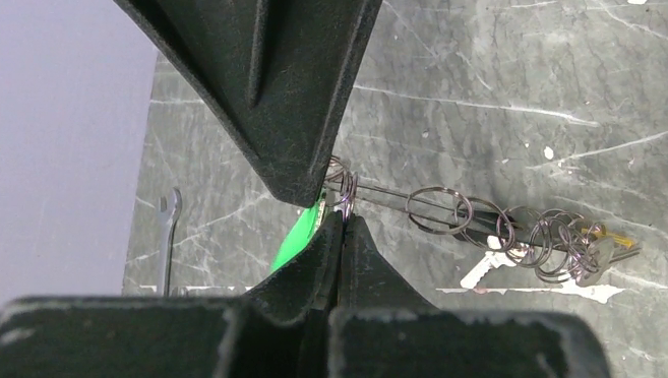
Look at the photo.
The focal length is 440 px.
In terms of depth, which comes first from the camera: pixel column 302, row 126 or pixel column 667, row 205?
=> Pixel column 302, row 126
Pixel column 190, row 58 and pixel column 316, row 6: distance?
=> Around 0.035 meters
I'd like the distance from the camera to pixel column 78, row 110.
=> Around 0.617 meters
